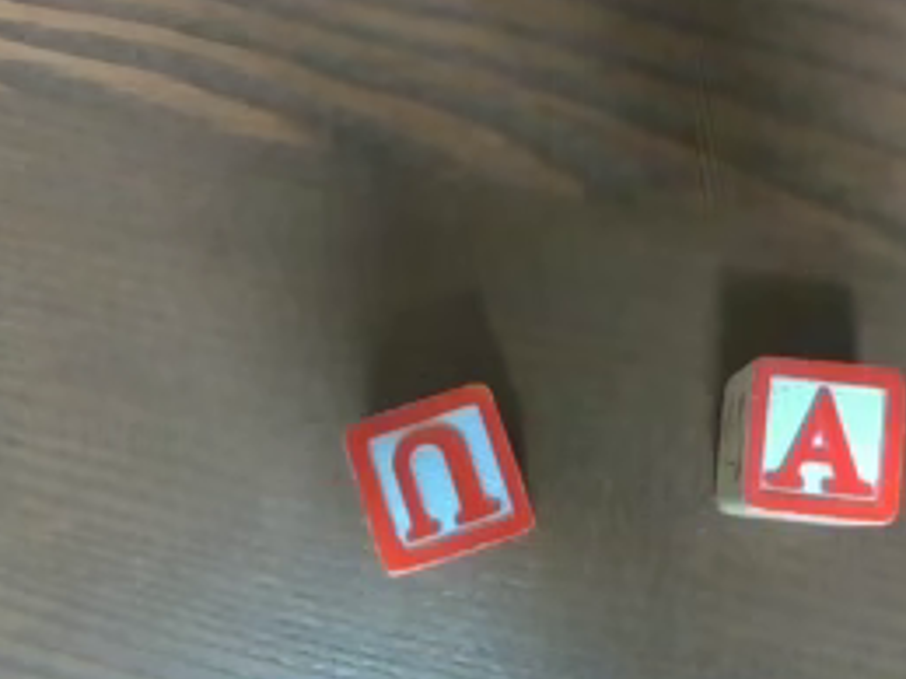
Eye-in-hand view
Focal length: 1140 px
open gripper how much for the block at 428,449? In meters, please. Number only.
0.029
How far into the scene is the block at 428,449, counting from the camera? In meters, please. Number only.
0.217
